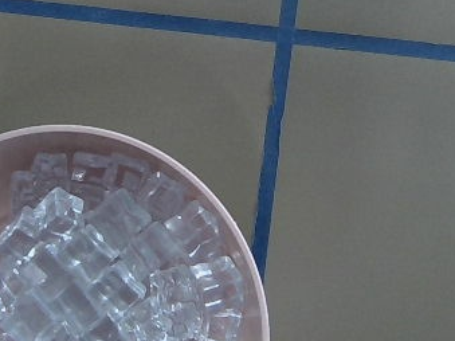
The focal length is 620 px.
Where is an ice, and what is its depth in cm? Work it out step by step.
Location: (160, 195)
Edges: (145, 180), (178, 212)
Apparent size = √((178 - 145)² + (212 - 180)²) = 46 px
Real size ≈ 2.5 cm
Depth = focal length × real size / apparent size = 620 × 2.5 / 46 = 33.7 cm
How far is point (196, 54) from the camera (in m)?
0.398
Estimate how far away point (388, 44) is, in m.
0.389
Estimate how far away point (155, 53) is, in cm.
40.0
